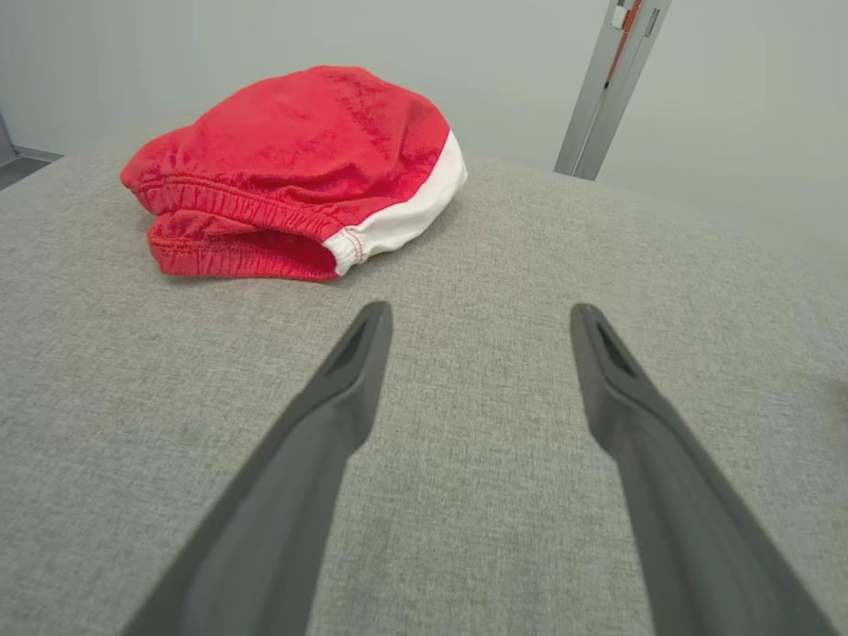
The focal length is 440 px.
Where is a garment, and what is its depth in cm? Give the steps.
Position in the image: (311, 172)
Edge pixels: (150, 249), (439, 112)
Apparent size = √((439 - 150)² + (249 - 112)²) = 320 px
True size ≈ 18.4 cm
Distance from the camera = focal length · true size / apparent size = 440 · 18.4 / 320 = 25.3 cm
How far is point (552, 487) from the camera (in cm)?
17.3
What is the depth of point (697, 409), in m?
0.215
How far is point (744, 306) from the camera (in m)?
0.290
